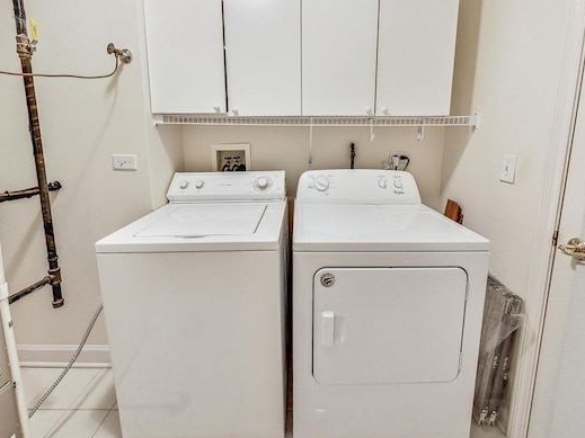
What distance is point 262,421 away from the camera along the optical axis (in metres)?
1.51

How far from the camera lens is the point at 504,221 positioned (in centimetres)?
155

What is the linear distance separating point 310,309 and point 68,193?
1.46 m

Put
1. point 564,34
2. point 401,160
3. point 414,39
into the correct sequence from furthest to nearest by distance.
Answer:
point 401,160, point 414,39, point 564,34

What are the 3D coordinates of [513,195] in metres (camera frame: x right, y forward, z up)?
(0.95, 1.49, 0.10)

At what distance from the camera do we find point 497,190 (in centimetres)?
161

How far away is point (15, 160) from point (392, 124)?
6.64 feet

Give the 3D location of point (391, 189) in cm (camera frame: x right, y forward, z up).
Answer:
(58, 205, 17)

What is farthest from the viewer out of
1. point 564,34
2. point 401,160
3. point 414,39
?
point 401,160

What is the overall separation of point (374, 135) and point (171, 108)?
1.22 meters

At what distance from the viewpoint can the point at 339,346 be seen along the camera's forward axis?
1.39 m

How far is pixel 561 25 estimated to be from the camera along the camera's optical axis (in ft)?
3.95

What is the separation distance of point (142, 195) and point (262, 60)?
0.94 metres

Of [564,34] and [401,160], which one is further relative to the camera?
[401,160]

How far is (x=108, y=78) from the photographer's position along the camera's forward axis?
1.78 meters

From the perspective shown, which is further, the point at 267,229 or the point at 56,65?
the point at 56,65

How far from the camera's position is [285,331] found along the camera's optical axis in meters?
1.71

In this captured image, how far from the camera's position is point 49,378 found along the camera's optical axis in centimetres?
203

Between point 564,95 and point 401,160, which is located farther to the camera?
point 401,160

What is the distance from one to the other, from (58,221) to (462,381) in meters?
2.13

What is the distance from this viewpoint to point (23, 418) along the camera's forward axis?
1.34m

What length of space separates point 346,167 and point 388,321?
1.18 m

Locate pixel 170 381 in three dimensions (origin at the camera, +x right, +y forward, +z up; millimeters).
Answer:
(-496, 1457, -664)
